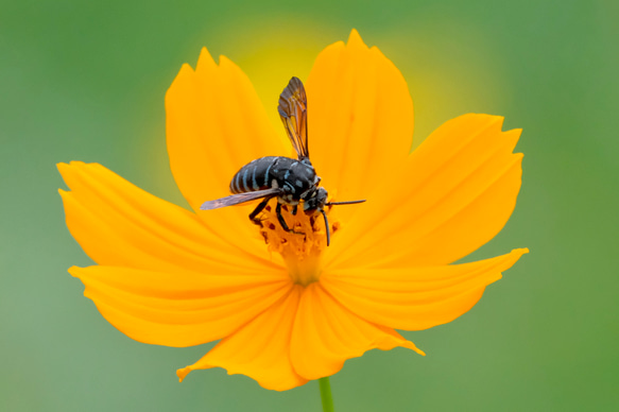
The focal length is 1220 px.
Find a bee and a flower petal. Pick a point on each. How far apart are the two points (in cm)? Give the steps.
Bee: pixel (282, 171), depth ≈ 14.1 cm
Flower petal: pixel (179, 303), depth ≈ 14.2 cm
Offset across the image ≈ 1.9 cm
Depth offset = 14.2 − 14.1 = 0.1 cm
Distance = √(offset across the image² + depth offset²) = √(1.9² + 0.1²) = 1.9 cm
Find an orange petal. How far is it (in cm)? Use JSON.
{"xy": [141, 227], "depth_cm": 14.8}
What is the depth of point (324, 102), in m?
0.16
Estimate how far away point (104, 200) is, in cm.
14.6
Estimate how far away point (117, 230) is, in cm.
14.5
